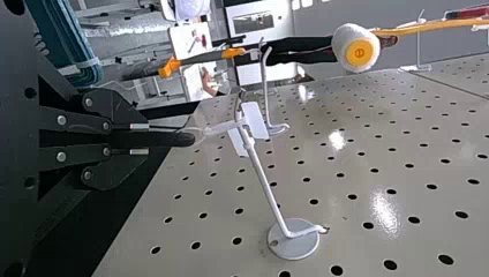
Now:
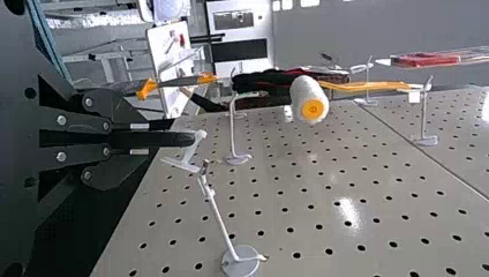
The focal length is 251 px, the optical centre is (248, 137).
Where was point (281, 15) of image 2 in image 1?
[302, 13]
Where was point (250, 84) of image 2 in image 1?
[281, 54]
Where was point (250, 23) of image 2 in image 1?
[270, 24]
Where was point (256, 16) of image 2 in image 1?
[276, 17]
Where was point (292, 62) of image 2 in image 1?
hidden
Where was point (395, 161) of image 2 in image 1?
[474, 118]
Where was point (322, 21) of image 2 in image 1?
[345, 13]
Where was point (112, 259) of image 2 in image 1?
[132, 235]
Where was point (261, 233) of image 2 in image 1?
[314, 202]
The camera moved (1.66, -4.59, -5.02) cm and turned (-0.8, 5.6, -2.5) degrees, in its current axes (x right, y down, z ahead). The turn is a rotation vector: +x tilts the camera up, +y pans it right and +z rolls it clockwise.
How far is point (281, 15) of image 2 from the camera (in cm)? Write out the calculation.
In image 1: (302, 13)
Lens distortion: small
Corrected for the turn = (302, 13) rotated by (0.8, -5.6, 2.5) degrees = (282, 13)
Disparity in y = 13 − 15 = -2 px, too small to triangulate
Depth by eye ≈ 441.4 cm
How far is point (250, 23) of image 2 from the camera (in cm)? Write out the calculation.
In image 1: (270, 24)
Lens distortion: small
Corrected for the turn = (270, 24) rotated by (0.8, -5.6, 2.5) degrees = (250, 21)
Disparity in y = 21 − 23 = -2 px, too small to triangulate
Depth by eye ≈ 498.4 cm
